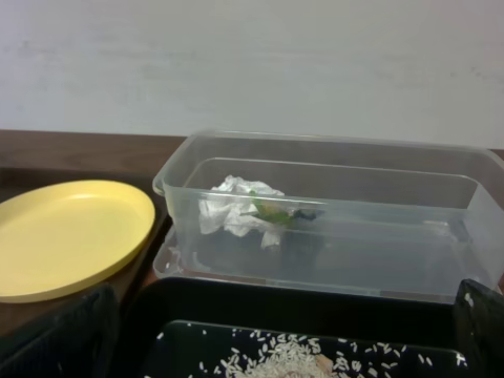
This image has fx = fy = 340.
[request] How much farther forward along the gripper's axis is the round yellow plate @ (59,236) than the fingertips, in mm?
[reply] 233 mm from the fingertips.
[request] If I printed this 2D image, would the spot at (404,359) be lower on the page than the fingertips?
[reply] Yes.
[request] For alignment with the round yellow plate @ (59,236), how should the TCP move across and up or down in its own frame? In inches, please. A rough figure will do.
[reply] Move 9 in left and 5 in down.
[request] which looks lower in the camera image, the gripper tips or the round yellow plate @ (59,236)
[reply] In the camera image, the gripper tips appear lower than the round yellow plate @ (59,236).
